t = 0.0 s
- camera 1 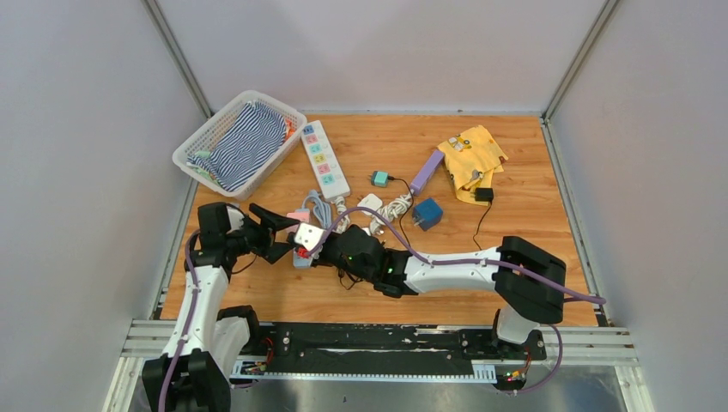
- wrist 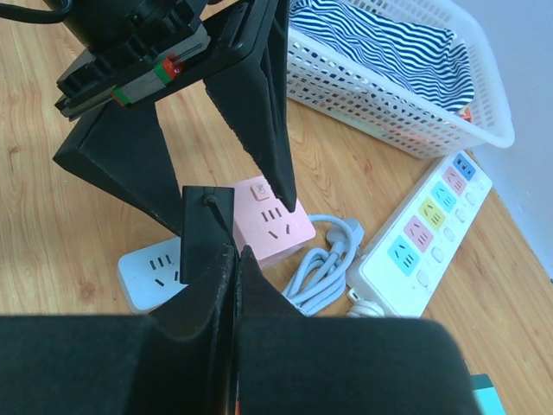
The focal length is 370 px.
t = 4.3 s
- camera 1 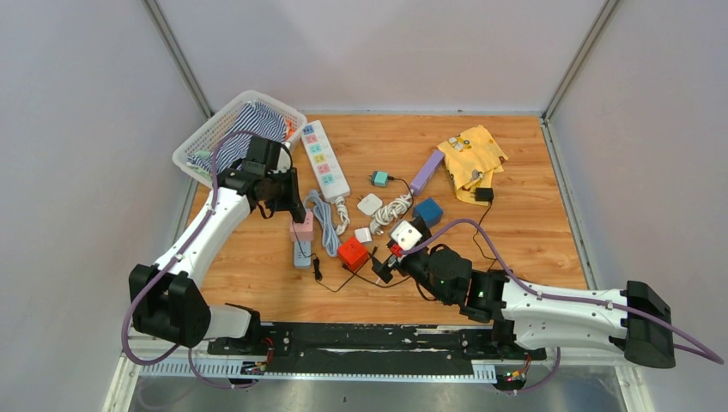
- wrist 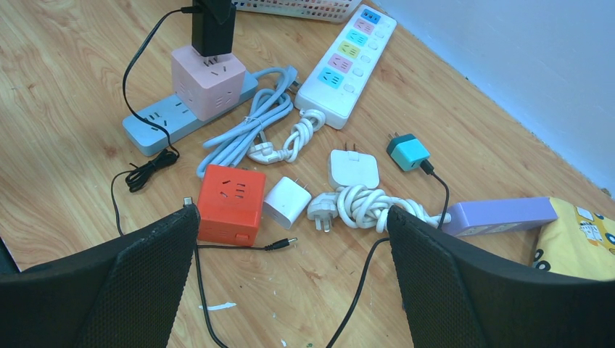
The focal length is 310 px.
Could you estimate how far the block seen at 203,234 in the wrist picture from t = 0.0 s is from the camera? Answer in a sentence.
The z-distance from the camera to the block seen at 203,234 in the wrist picture from t = 0.0 s is 20.2 cm.
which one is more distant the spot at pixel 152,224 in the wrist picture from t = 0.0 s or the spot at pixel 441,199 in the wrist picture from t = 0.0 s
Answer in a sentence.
Given the spot at pixel 152,224 in the wrist picture from t = 0.0 s and the spot at pixel 441,199 in the wrist picture from t = 0.0 s, the farther one from the lens is the spot at pixel 441,199 in the wrist picture from t = 0.0 s.
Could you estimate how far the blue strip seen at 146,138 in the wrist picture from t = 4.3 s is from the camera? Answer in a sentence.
The blue strip seen at 146,138 in the wrist picture from t = 4.3 s appears at a camera distance of 34.0 cm.
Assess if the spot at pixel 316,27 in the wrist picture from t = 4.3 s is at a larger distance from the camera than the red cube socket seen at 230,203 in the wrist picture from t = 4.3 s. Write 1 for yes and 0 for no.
1
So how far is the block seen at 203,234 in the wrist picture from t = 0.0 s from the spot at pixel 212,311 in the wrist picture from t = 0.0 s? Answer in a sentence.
The spot at pixel 212,311 in the wrist picture from t = 0.0 s lies at a distance from the block seen at 203,234 in the wrist picture from t = 0.0 s of about 12.4 cm.
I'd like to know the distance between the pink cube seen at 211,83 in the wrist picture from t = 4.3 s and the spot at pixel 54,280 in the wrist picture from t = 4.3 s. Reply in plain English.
Straight-line distance, the pink cube seen at 211,83 in the wrist picture from t = 4.3 s to the spot at pixel 54,280 in the wrist picture from t = 4.3 s: 29.1 cm.
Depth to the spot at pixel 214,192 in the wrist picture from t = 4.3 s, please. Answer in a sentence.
From where the picture was taken, the spot at pixel 214,192 in the wrist picture from t = 4.3 s is about 29.1 cm away.
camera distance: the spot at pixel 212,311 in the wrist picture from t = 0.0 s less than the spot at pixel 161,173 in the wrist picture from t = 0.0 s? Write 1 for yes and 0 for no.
1
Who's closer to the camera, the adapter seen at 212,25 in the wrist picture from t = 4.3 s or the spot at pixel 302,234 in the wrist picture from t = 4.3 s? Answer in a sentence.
Between the adapter seen at 212,25 in the wrist picture from t = 4.3 s and the spot at pixel 302,234 in the wrist picture from t = 4.3 s, the lens is nearest to the adapter seen at 212,25 in the wrist picture from t = 4.3 s.
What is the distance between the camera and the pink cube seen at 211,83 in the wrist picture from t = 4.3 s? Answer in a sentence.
The pink cube seen at 211,83 in the wrist picture from t = 4.3 s is at a depth of 32.7 cm.
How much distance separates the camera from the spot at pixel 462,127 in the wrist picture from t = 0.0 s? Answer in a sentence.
Seen from the camera, the spot at pixel 462,127 in the wrist picture from t = 0.0 s lies at a depth of 42.1 cm.
